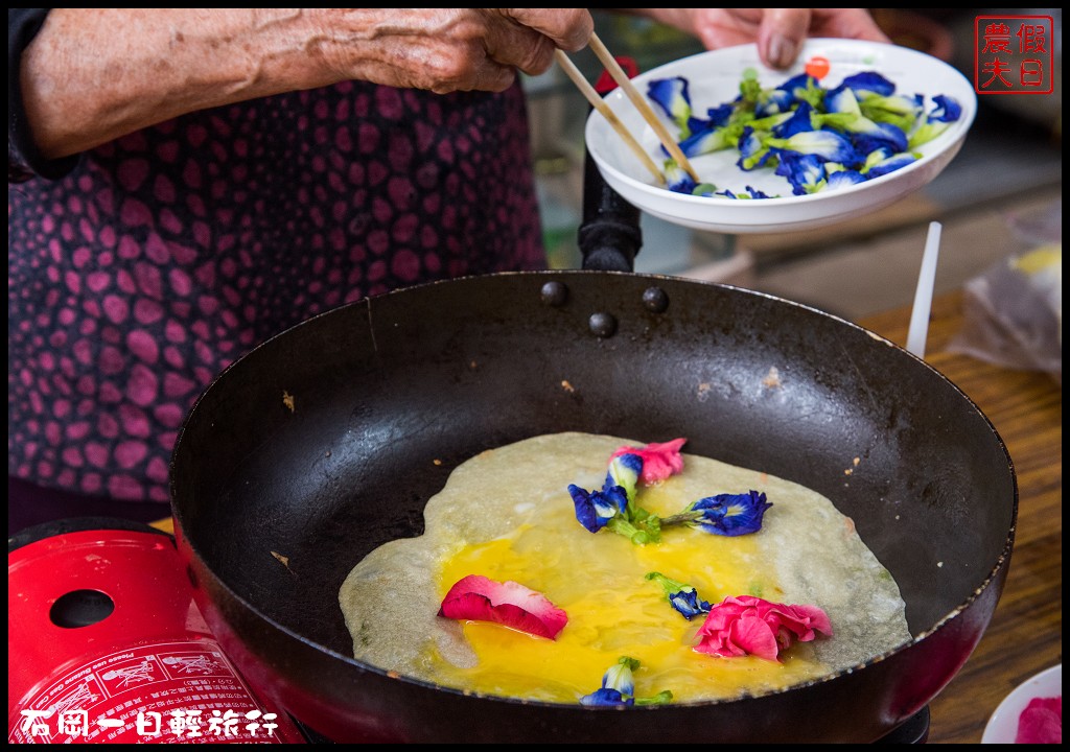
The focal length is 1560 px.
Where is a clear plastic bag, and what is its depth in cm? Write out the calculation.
Pixel: (1019, 302)
Edge pixels: (999, 363), (1060, 202)
Size in the image = √((1060 - 999)² + (363 - 202)²) = 172 px
Actual size ≈ 9.6 cm
Distance = focal length × actual size / size in the image = 1560 × 9.6 / 172 = 87.1 cm
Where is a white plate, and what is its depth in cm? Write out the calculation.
Pixel: (722, 165)
Edge pixels: (597, 165), (976, 107)
Size in the image = √((976 - 597)² + (165 - 107)²) = 383 px
Actual size ≈ 18.4 cm
Distance = focal length × actual size / size in the image = 1560 × 18.4 / 383 = 74.9 cm
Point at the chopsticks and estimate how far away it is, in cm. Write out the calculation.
Pixel: (641, 103)
Edge pixels: (590, 33), (699, 182)
Size in the image = √((699 - 590)² + (182 - 33)²) = 185 px
Actual size ≈ 8.5 cm
Distance = focal length × actual size / size in the image = 1560 × 8.5 / 185 = 71.7 cm
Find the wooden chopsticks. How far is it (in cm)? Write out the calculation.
Pixel: (634, 101)
Edge pixels: (559, 49), (697, 182)
Size in the image = √((697 - 559)² + (182 - 49)²) = 192 px
Actual size ≈ 8.8 cm
Distance = focal length × actual size / size in the image = 1560 × 8.8 / 192 = 71.5 cm
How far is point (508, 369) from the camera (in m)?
0.737
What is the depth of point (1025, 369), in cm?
83.9
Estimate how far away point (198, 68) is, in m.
0.676
